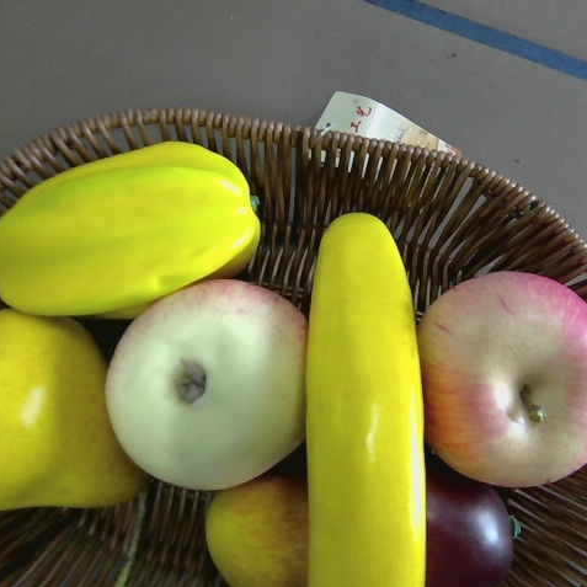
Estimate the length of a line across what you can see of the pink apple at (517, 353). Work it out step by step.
Real size ~ 7.7 cm
Endpoints: (512, 272), (527, 484)
Apparent size = sqrt((527 - 512)**2 + (484 - 272)**2) = 213 px
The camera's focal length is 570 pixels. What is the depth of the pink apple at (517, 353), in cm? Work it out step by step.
Depth = focal length * real size / apparent size = 570 * 7.7 / 213 = 20.6 cm
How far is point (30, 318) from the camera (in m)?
0.209
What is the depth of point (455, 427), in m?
0.199
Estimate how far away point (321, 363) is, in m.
0.191
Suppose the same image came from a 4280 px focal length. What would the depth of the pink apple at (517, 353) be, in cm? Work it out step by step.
Depth = focal length * real size / apparent size = 4280 * 7.7 / 213 = 154.7 cm
